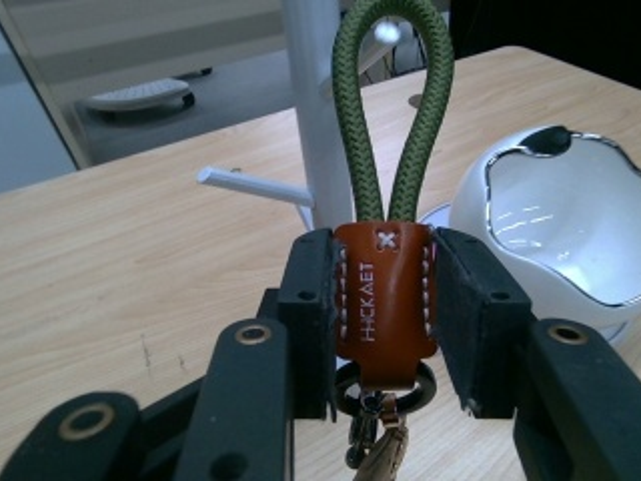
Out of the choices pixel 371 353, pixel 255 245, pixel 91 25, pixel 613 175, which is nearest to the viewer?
pixel 371 353

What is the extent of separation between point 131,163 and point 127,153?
44.11 inches

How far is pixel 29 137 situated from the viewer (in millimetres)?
1312

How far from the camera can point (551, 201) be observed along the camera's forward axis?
306mm

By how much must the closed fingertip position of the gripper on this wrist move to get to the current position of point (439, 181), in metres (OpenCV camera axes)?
(0.104, -0.065, 0.316)

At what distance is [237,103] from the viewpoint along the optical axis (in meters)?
1.728

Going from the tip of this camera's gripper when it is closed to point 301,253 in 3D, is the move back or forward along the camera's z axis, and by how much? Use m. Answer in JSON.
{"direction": "back", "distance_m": 0.020}

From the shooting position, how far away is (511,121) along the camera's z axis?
0.506 metres

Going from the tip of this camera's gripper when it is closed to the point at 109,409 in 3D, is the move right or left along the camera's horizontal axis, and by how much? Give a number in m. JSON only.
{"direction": "left", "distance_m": 0.044}

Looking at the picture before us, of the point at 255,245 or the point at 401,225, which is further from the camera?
the point at 255,245

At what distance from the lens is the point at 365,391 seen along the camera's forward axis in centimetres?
9.5

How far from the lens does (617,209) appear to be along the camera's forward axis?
0.929ft

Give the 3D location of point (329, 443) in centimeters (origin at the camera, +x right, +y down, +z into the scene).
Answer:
(0.5, 11.8, 25.0)

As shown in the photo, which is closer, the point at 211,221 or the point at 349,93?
the point at 349,93

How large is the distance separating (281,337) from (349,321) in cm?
2.8

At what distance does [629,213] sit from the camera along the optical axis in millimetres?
275

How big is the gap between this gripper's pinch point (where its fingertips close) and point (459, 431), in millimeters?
184

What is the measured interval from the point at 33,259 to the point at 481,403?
41.2 cm

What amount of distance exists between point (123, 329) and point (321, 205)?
20.5 cm

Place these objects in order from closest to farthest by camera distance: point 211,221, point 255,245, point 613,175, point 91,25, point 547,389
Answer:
point 547,389 → point 613,175 → point 255,245 → point 211,221 → point 91,25

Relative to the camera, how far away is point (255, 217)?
406 mm

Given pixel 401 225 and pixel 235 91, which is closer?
pixel 401 225

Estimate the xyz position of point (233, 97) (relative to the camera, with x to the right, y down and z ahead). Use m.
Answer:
(-0.352, -0.582, 1.772)

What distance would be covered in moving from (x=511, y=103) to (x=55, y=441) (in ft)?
1.949

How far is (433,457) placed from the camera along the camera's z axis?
9.40 inches

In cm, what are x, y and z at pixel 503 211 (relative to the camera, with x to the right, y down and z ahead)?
(13.3, -2.1, 30.8)

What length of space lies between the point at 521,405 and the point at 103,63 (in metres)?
1.457
